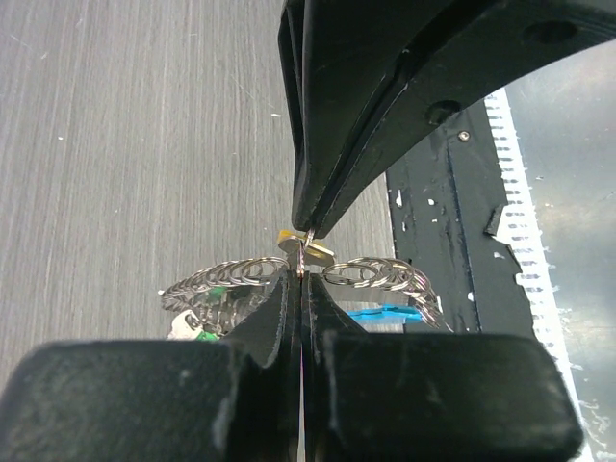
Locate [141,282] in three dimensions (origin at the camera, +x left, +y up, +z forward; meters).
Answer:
(0.132, -0.039, 0.298)

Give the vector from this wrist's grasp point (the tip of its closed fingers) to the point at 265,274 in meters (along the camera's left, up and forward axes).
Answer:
(0.017, -0.001, 0.025)

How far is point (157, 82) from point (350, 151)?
312 mm

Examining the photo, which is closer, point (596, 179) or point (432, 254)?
point (432, 254)

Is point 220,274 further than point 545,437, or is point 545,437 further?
point 220,274

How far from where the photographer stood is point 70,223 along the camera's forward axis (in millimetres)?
310

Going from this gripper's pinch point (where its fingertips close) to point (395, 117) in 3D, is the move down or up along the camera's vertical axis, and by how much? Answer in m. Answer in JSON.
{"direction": "up", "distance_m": 0.047}

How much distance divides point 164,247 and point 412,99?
265 mm

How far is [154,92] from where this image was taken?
351mm

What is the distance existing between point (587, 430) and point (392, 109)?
0.320 m

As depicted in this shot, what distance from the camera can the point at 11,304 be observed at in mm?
289

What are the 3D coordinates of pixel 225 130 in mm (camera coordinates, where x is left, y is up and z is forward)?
(75, 93, 342)

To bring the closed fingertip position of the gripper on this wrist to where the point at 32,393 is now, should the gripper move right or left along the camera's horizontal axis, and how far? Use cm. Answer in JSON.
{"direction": "left", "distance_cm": 2.0}

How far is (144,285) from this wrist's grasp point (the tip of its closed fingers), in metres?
0.196

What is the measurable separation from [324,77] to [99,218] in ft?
0.954

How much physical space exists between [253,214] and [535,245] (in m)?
0.243

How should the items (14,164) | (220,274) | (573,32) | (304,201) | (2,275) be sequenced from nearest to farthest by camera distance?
(573,32)
(304,201)
(220,274)
(2,275)
(14,164)

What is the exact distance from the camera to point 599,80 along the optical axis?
1.233 feet

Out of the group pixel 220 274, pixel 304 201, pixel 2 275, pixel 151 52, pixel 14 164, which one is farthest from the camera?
pixel 151 52

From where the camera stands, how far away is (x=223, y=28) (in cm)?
37.7

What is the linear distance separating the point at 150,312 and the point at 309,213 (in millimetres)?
207

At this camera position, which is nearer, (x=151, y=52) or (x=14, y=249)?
(x=14, y=249)

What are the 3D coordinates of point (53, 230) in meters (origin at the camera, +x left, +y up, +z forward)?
(0.210, 0.002, 0.308)

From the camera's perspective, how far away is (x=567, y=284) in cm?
31.3

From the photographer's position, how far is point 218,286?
18.1 cm

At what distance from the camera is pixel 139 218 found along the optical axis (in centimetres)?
31.4

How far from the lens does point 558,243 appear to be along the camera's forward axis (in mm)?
323
